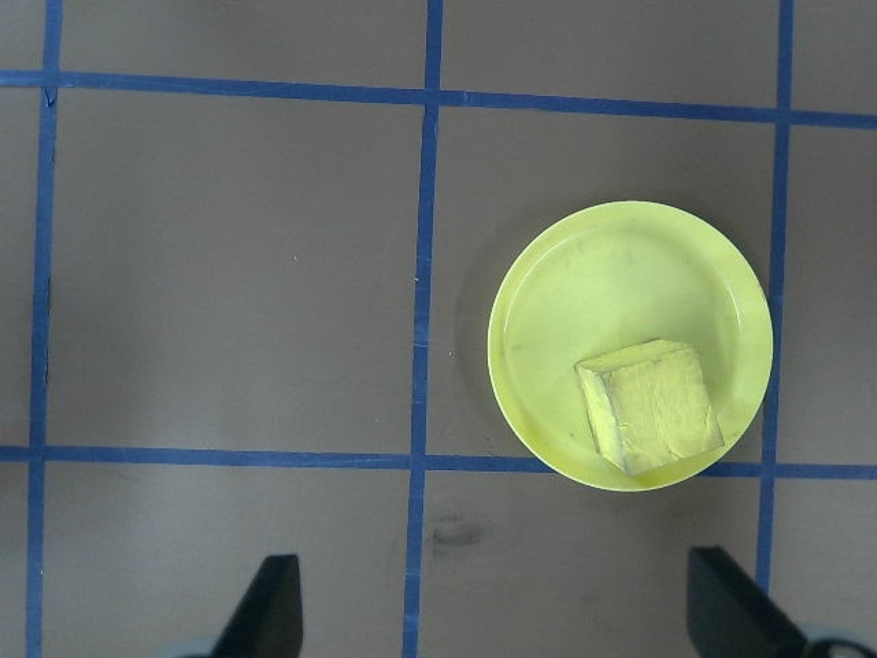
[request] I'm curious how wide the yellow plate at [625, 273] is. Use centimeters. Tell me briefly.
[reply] Measured across, the yellow plate at [625, 273] comes to 18.5 centimeters.
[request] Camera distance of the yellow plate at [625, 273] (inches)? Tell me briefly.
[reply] The distance between the lens and the yellow plate at [625, 273] is 16.4 inches.
